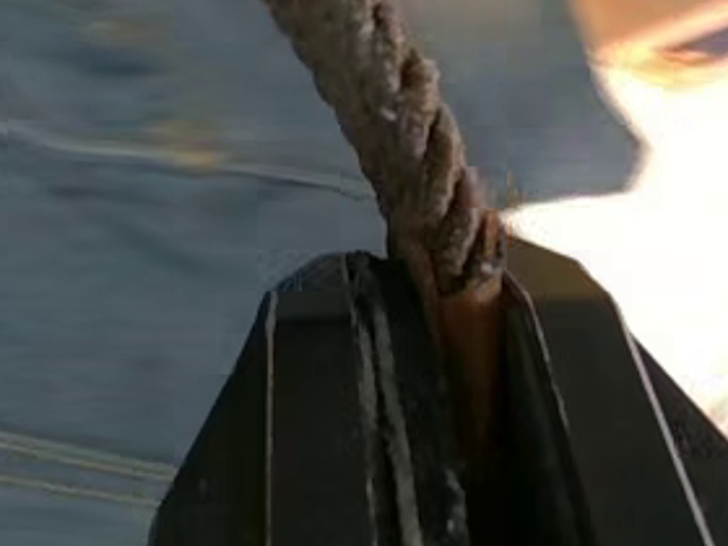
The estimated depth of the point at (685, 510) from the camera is 6 cm.
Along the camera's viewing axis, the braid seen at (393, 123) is 8 cm out.
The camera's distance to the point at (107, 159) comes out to 23 cm.
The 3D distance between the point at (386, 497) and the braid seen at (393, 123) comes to 3 cm.
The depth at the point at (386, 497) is 6 cm.
